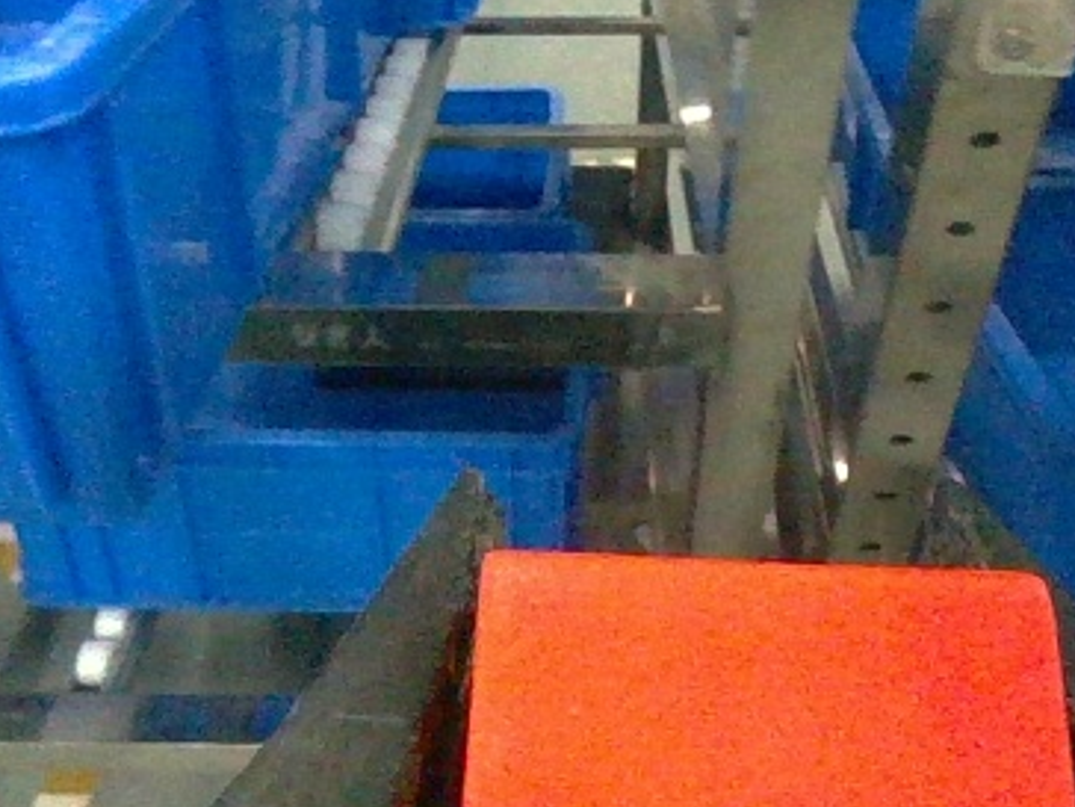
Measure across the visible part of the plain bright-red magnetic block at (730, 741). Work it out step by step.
Real span ≈ 3.6 cm
Endpoints: (471, 741), (1067, 741)
Apparent span = 1067 - 471 = 596 px
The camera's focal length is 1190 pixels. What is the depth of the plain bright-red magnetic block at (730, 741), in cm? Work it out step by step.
Depth = focal length · real span / apparent span = 1190 · 3.6 / 596 = 7.2 cm
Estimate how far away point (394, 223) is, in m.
0.635
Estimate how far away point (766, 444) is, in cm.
59.8
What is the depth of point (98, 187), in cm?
33.4
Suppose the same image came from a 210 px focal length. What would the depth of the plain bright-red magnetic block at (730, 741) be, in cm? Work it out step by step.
Depth = focal length · real span / apparent span = 210 · 3.6 / 596 = 1.3 cm
